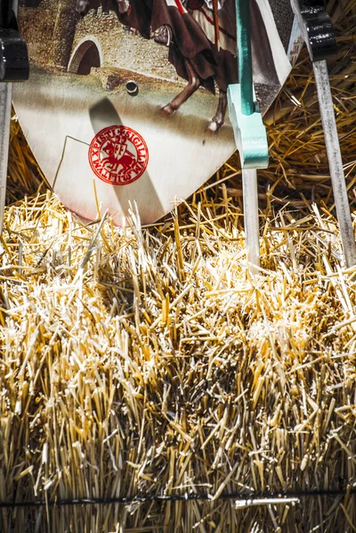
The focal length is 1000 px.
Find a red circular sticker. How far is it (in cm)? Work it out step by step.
Location: (118, 155)
Endpoints: (93, 138), (143, 171)
Apparent size = sqrt((143 - 93)^2 + (171 - 138)^2) = 60 px
Actual size: about 6.2 cm
Depth = focal length * actual size / apparent size = 1000 * 6.2 / 60 = 103.3 cm
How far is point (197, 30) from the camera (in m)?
1.02
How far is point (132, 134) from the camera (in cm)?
103.0
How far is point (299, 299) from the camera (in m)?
0.95
